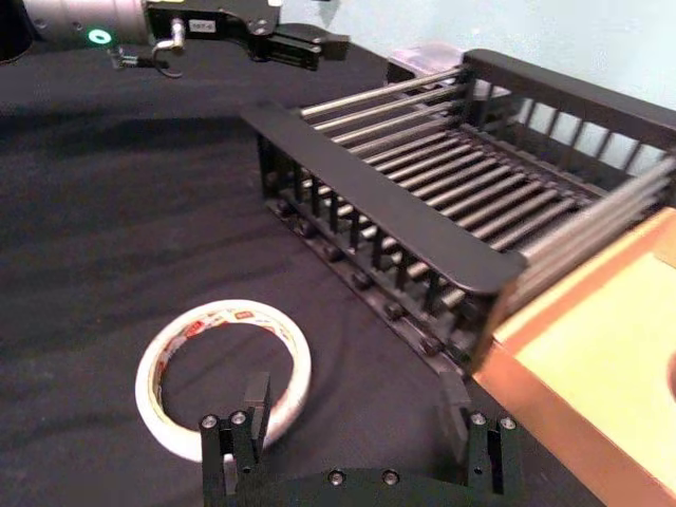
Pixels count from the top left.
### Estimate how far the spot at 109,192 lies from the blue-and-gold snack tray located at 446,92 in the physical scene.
blue-and-gold snack tray not found

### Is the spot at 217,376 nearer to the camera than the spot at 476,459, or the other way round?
the spot at 476,459

